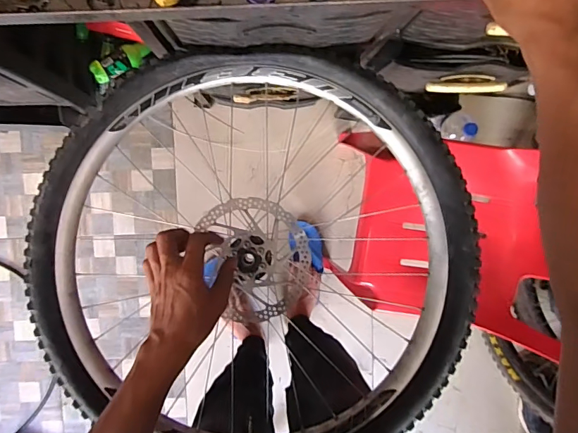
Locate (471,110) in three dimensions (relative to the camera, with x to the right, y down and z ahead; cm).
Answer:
(44.9, -26.6, 109.3)

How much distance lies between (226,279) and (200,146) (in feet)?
2.76

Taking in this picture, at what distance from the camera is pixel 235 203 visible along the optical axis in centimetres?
61.8

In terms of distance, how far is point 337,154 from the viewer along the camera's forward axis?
132.3 cm

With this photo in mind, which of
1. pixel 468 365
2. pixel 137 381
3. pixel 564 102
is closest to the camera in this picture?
pixel 564 102

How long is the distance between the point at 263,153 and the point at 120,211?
0.47m

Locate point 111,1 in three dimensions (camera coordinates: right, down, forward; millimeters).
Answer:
(-190, -230, 436)

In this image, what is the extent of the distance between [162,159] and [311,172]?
0.46 metres

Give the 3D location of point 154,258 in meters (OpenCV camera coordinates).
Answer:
(-0.160, 0.049, 0.500)

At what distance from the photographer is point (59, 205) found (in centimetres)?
63.7

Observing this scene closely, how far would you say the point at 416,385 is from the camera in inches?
25.67

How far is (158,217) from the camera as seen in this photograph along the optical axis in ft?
4.32

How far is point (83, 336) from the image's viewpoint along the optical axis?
0.65m

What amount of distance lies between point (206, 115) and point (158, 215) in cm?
34.4

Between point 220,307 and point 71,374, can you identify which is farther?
point 71,374

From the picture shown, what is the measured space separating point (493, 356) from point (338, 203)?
2.055 feet

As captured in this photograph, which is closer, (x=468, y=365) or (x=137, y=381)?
(x=137, y=381)

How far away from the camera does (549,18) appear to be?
0.37 metres

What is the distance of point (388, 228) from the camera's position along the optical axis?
3.050 ft

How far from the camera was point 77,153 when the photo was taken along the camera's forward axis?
63.5 centimetres

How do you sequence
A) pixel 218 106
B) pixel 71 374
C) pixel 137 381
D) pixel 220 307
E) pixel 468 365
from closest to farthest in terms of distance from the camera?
pixel 137 381
pixel 220 307
pixel 71 374
pixel 218 106
pixel 468 365

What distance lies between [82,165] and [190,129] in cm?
65.4

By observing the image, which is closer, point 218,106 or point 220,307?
point 220,307
